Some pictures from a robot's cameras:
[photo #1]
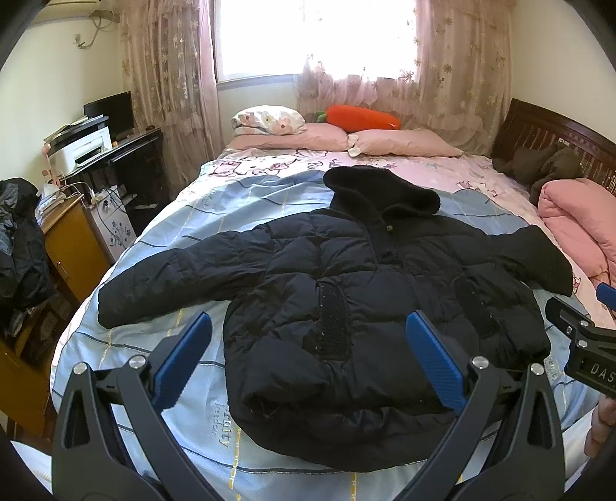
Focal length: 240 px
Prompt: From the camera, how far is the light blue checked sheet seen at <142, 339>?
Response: roughly 33.1cm

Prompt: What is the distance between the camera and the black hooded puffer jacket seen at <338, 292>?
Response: roughly 40.2cm

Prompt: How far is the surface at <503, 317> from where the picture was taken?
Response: roughly 29.0cm

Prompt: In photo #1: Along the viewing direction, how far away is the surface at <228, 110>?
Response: roughly 142.6cm

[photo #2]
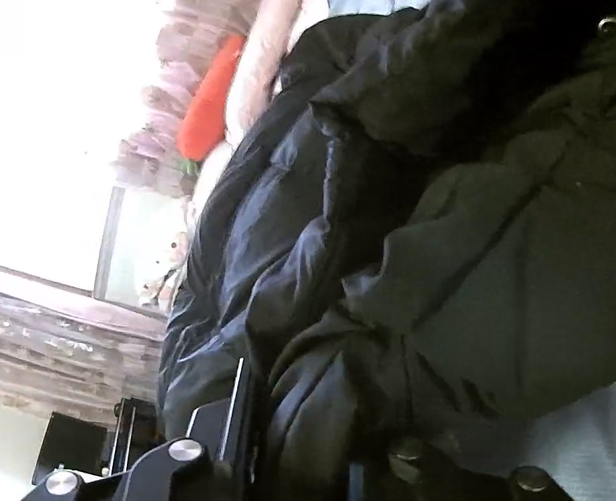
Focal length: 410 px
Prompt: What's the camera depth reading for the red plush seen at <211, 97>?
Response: roughly 137.1cm

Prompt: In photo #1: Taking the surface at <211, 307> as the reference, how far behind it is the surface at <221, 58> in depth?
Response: roughly 83.4cm

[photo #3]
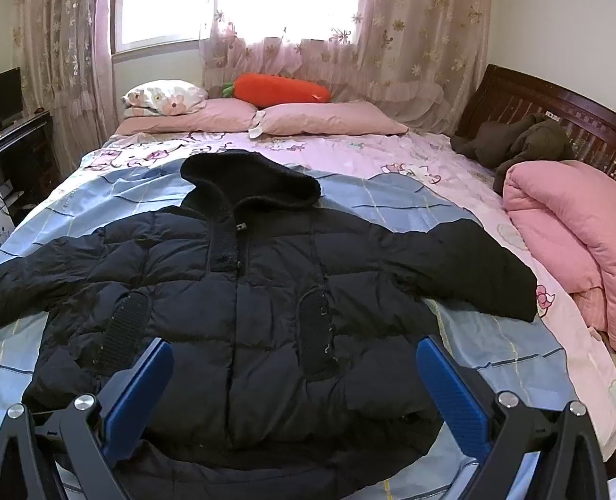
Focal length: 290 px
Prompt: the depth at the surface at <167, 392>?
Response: roughly 26.3cm

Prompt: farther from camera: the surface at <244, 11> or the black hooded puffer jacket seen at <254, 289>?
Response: the surface at <244, 11>

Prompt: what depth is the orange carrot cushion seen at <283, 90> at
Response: roughly 128.9cm

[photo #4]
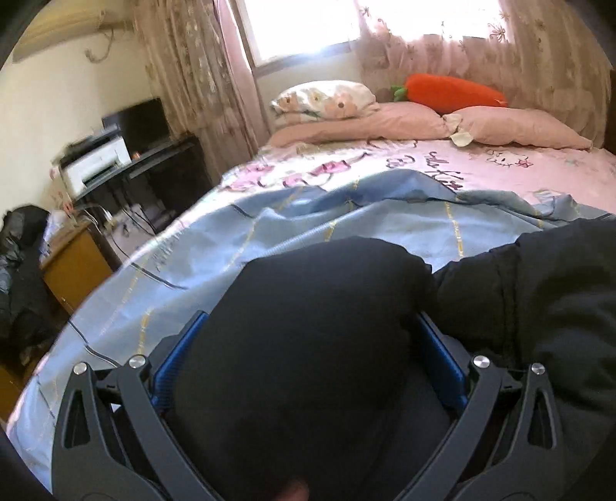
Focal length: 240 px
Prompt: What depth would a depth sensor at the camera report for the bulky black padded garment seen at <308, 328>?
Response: roughly 8.0cm

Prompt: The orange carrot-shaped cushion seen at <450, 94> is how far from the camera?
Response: roughly 67.2cm

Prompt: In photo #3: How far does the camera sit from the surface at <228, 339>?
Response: roughly 35.0cm

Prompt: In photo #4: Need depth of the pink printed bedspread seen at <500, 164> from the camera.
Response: roughly 39.0cm

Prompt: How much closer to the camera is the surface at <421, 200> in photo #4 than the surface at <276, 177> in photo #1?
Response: 52.2cm

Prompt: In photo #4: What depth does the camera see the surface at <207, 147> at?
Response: roughly 128.1cm

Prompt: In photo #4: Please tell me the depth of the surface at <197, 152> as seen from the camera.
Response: roughly 134.9cm

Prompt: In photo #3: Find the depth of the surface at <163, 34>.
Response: roughly 114.6cm

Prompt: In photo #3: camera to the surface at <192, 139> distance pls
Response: roughly 105.9cm

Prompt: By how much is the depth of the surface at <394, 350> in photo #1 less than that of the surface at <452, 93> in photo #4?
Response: 38.2cm

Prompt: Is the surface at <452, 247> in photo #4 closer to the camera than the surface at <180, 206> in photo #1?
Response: yes

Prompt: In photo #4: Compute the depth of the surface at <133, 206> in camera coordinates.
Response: roughly 104.5cm

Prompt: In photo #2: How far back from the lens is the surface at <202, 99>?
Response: roughly 138.6cm

